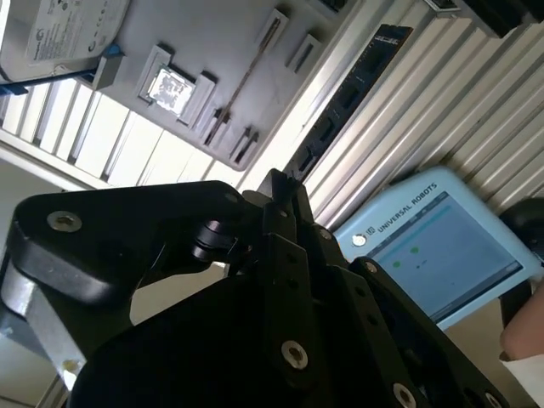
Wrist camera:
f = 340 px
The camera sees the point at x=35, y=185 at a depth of 40.1 cm.
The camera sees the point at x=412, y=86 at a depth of 34.0 cm.
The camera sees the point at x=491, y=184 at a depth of 39.1 cm.
